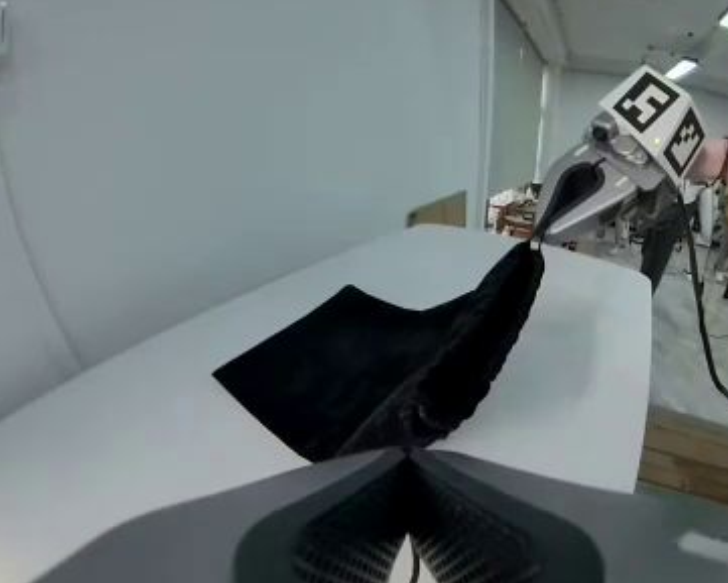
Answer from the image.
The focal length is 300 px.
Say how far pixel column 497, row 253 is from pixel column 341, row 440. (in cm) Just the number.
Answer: 53.0
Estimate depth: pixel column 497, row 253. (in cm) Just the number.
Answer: 62.4
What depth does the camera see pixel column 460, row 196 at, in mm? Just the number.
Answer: 1517
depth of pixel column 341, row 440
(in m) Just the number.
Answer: 0.257
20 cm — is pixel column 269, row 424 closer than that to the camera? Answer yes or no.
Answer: no
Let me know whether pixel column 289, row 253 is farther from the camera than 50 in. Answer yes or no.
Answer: no
